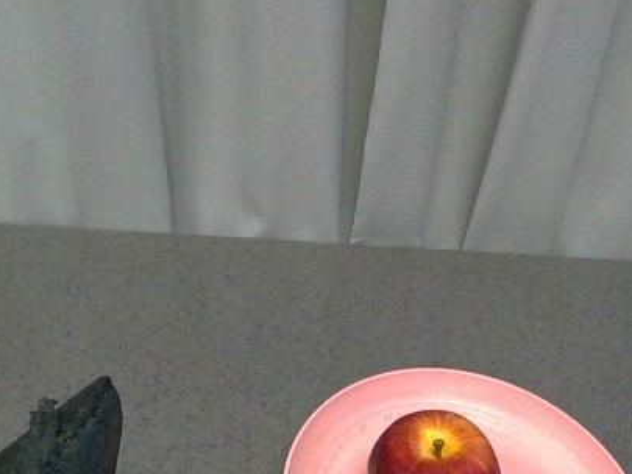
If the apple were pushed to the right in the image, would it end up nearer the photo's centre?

no

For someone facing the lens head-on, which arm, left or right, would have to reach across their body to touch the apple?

right

